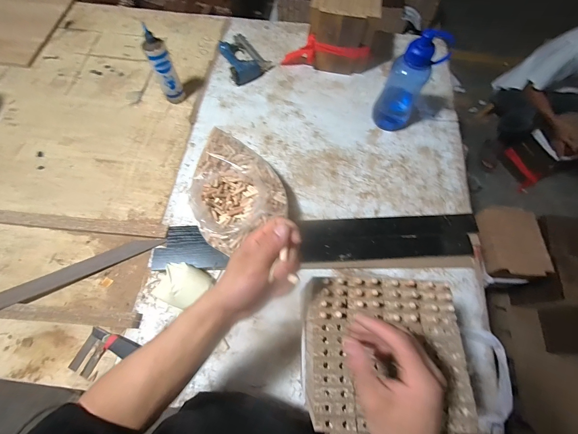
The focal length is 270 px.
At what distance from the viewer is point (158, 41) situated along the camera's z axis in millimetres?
688

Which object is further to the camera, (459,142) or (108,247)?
(459,142)

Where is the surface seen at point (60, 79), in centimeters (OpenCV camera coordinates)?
(-71.3, -43.0, 83.2)

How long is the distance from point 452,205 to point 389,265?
9.46 inches

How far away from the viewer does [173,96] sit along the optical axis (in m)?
0.81

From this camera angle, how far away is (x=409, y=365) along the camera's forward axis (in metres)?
0.25

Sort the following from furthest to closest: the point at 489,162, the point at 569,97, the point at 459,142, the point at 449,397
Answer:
the point at 489,162 → the point at 569,97 → the point at 459,142 → the point at 449,397

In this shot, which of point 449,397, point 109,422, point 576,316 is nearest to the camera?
point 109,422

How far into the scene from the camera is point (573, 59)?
1207 millimetres

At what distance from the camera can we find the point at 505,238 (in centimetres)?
95.3

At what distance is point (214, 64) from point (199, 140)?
302mm

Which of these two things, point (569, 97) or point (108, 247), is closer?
point (108, 247)

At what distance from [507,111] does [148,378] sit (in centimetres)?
208.1

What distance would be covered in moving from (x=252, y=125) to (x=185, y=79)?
0.28 m

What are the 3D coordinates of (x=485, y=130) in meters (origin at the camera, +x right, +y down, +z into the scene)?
(1.295, -0.570, 1.756)

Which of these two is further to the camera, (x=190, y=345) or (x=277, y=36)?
(x=277, y=36)

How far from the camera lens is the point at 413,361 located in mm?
251

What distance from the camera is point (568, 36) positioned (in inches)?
50.06

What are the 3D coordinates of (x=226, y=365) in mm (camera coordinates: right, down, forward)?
(-133, 316, 566)

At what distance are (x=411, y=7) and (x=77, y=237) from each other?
2210mm

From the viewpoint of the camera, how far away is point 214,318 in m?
0.31

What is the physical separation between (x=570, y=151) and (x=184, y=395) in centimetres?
201.5

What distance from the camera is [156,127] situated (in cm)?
80.5
